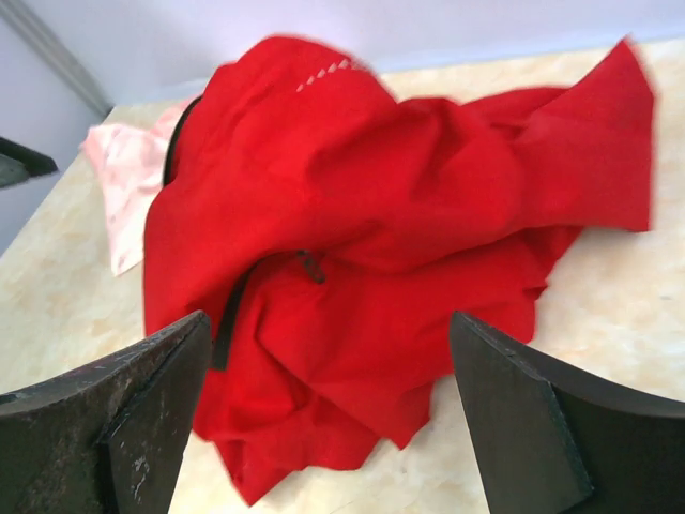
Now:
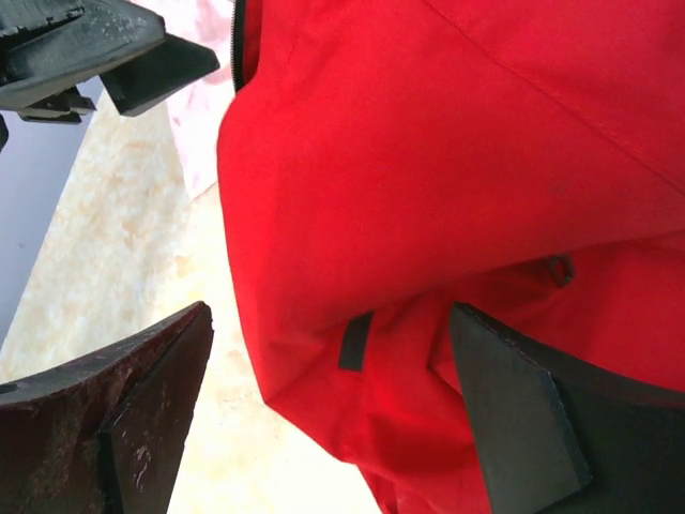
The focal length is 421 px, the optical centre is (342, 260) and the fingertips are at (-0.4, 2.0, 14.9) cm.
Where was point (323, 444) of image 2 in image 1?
[196, 430]
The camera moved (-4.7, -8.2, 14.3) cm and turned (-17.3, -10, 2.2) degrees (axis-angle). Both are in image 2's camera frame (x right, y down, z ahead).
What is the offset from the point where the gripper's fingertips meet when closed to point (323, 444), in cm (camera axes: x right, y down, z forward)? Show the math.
In image 1: (196, 430)
Lens distortion: small
Corrected for the turn = (196, 430) rotated by (17.3, 10, -2.2) degrees = (285, 294)
Shift in y = 294 − 444 = -150 px
Pixels from centre = 294 − 260 = 34 px
Depth = (focal length × move down − pixels from centre × move ahead) / shift = (421 × (-8.2) − 34 × 14.3) / (-150) = (-3452.2 − 486.2) / (-150) = -3938.4 / (-150) = 26.3 cm
Right of the camera = (x − centre x) × depth / focal length = (323 − 342) × 26.3 / 421 = -1.2 cm
Down from the camera = (y − centre y) × depth / focal length = (444 − 260) × 26.3 / 421 = 11.5 cm
Offset = (right, down, depth) − fingertips = (-1.2, 11.5, 26.3) − (-0.4, 2.0, 14.9) = (-0.8, 9.5, 11.4) cm
Between the fingers? no
